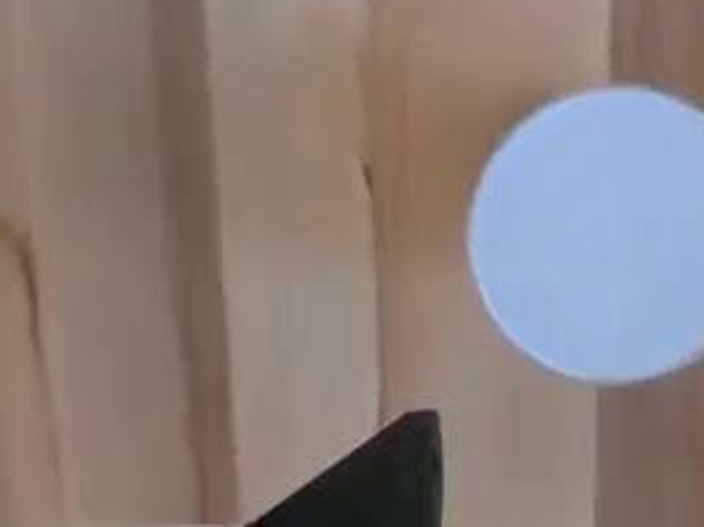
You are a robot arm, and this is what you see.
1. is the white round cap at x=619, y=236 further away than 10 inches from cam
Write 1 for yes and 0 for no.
0
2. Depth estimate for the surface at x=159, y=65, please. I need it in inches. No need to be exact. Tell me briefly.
About 8 inches.
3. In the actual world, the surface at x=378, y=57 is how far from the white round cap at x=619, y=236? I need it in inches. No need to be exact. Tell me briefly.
approx 3 inches
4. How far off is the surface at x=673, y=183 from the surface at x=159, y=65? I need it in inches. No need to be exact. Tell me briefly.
It comes to 5 inches.
